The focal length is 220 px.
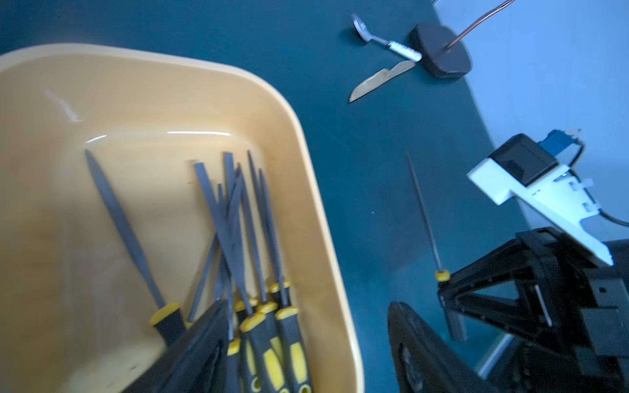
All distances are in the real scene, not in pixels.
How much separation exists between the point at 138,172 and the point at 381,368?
27.0cm

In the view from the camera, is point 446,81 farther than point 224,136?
Yes

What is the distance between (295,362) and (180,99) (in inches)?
7.65

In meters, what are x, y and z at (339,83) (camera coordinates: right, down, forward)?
(0.040, -0.143, 0.311)

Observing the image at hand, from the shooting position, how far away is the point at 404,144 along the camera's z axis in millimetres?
345

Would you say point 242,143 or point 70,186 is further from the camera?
point 242,143

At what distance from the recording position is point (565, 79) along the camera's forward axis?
1.474ft

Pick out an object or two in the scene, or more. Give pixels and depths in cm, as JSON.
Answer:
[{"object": "thin grey shaft", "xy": [424, 214], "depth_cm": 31.6}]

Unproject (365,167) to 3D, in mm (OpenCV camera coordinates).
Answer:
(71, -30, 288)

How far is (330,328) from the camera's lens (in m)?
0.151

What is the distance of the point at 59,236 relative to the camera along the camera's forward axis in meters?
0.133

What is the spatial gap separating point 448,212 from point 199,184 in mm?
355

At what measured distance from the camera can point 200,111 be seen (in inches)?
6.95

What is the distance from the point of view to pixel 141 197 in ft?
0.523

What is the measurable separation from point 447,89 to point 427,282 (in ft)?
1.327

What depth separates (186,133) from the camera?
0.611 ft

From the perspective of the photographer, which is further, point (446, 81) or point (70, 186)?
point (446, 81)

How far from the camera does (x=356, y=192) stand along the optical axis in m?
0.268
